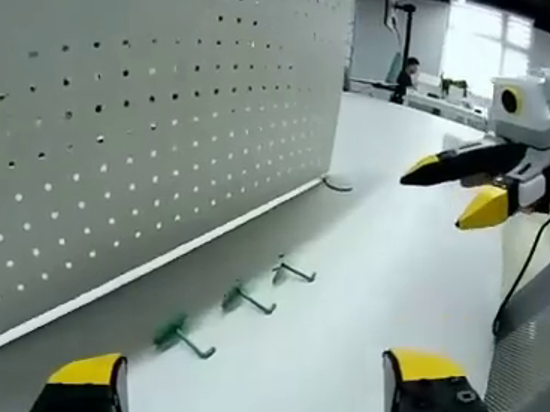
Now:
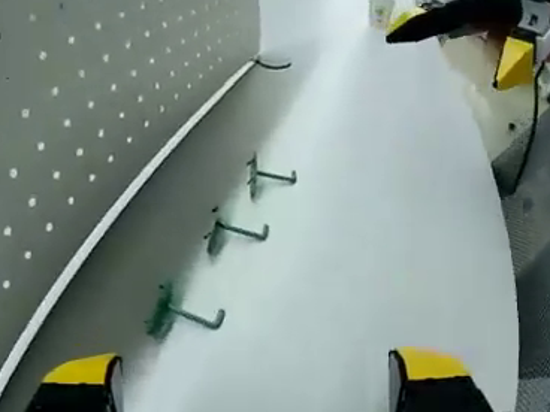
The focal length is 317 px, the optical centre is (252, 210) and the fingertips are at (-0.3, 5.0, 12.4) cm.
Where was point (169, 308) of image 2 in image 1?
[177, 332]
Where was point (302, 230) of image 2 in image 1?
[307, 316]
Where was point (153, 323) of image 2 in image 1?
[161, 336]
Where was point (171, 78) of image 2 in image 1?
[239, 174]
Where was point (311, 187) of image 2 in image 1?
[326, 288]
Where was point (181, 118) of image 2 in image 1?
[234, 212]
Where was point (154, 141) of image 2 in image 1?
[199, 225]
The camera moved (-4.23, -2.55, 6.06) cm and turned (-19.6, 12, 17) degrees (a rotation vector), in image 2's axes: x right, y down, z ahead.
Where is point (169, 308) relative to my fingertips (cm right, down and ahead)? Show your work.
Same point in image 1: (177, 332)
Lens distortion: too large to triangulate
Depth by eye ≈ 20.0 cm
Right of the camera ≈ -5.6 cm
Down from the camera ≈ 6.6 cm
Offset = (right, down, depth) - fingertips = (-5.6, 6.6, 20.0) - (-0.3, 5.0, 12.4) = (-5.3, 1.6, 7.6) cm
Would the fingertips close on that exact spot? no
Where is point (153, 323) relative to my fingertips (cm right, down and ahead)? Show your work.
Same point in image 1: (161, 336)
Lens distortion: too large to triangulate
Depth by eye ≈ 18.9 cm
Right of the camera ≈ -6.5 cm
Down from the camera ≈ 7.3 cm
Offset = (right, down, depth) - fingertips = (-6.5, 7.3, 18.9) - (-0.3, 5.0, 12.4) = (-6.2, 2.3, 6.5) cm
Would the fingertips close on that exact spot? no
